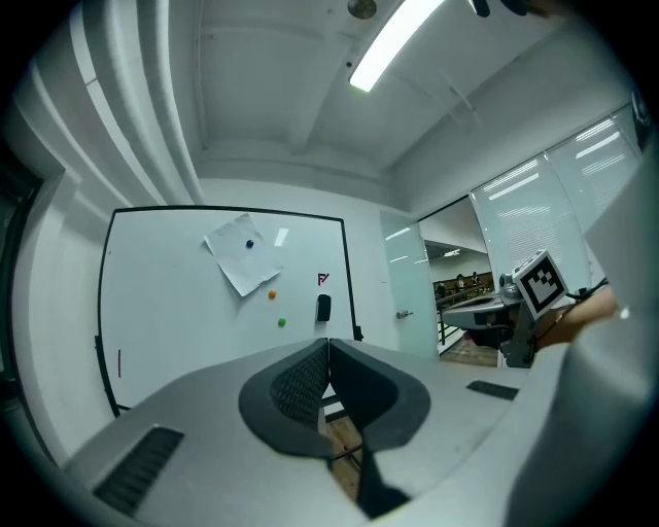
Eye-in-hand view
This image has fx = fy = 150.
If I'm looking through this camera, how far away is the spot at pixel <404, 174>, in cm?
about 246.2 centimetres
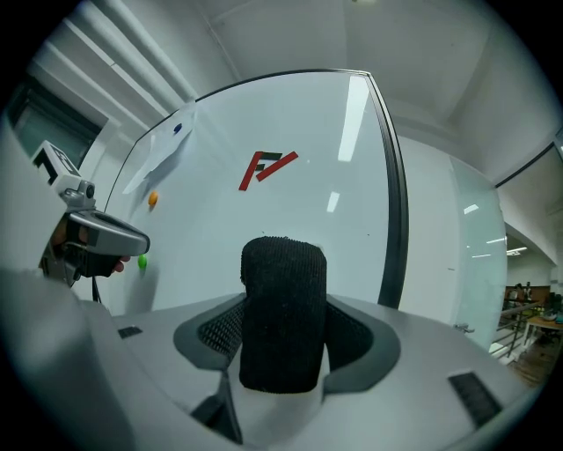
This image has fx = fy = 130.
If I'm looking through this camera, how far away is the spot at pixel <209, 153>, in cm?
about 18.1 centimetres
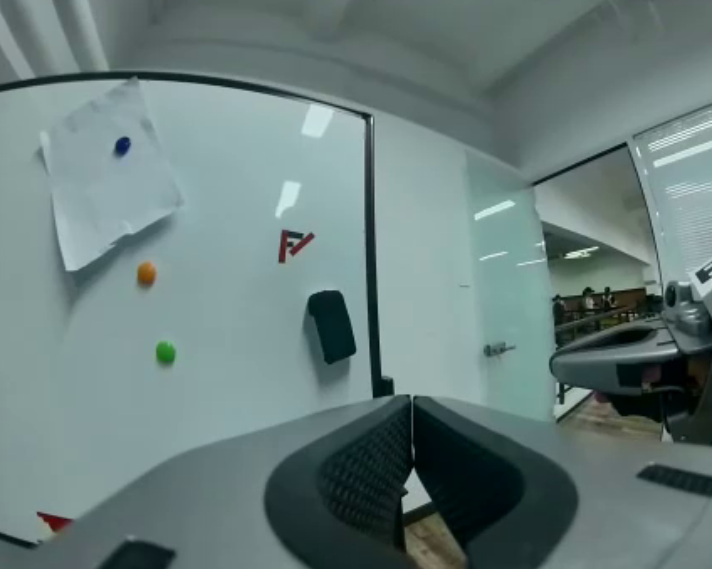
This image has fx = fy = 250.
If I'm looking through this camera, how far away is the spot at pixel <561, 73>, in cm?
about 132.4 centimetres
